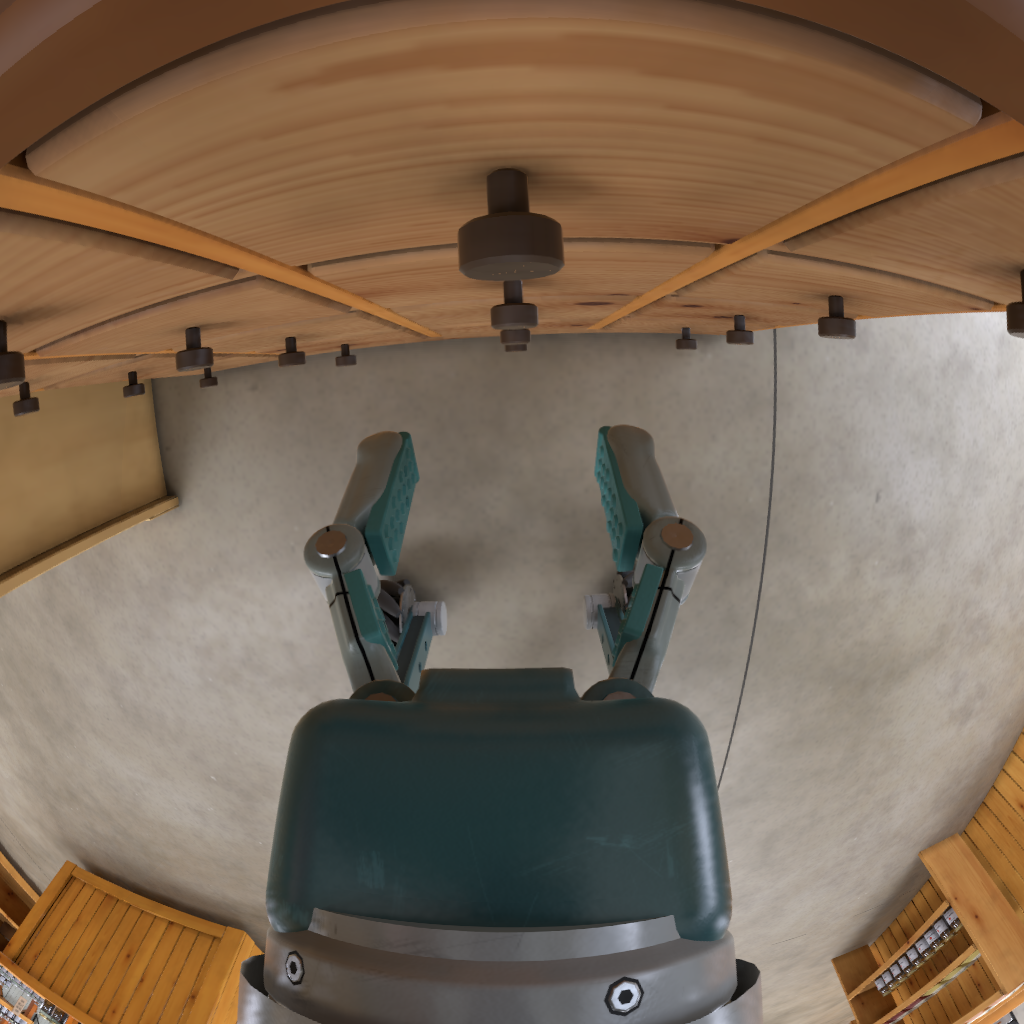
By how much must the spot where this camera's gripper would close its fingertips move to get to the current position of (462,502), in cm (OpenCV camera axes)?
(-8.3, -0.7, 73.2)

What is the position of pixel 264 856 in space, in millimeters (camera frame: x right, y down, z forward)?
(-786, 1094, 1177)

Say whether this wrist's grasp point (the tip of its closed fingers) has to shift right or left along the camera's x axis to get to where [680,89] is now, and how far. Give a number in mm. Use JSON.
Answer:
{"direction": "right", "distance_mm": 36}

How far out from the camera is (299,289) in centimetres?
26.5

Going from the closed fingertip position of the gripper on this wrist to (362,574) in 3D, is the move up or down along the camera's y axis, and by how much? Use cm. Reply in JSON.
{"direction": "down", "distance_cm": 2.2}

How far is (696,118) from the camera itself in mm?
82

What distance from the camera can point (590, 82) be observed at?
71mm

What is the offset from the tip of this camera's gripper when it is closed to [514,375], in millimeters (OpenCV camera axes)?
(6, -213, 672)

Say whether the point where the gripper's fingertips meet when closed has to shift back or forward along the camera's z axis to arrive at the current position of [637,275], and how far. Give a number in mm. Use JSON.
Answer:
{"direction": "forward", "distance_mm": 158}

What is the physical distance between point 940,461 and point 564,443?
86.5cm

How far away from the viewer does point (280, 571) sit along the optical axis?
35.20 inches

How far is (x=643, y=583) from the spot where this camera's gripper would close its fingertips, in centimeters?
4.7

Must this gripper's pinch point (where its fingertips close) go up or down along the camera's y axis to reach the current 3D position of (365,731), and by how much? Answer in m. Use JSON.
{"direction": "down", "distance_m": 0.037}

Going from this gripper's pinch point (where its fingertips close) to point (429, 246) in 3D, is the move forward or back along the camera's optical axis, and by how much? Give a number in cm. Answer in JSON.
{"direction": "forward", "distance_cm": 9.6}

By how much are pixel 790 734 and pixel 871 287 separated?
112.9cm

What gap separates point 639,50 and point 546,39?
17 millimetres

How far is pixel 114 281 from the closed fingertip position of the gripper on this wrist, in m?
0.186

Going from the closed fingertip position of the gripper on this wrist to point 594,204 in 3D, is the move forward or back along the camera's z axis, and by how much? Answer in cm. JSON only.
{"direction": "forward", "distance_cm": 2.9}

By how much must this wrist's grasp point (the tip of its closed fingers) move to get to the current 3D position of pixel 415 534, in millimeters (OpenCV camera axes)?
(-169, 50, 749)

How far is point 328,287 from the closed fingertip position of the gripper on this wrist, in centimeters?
22.4
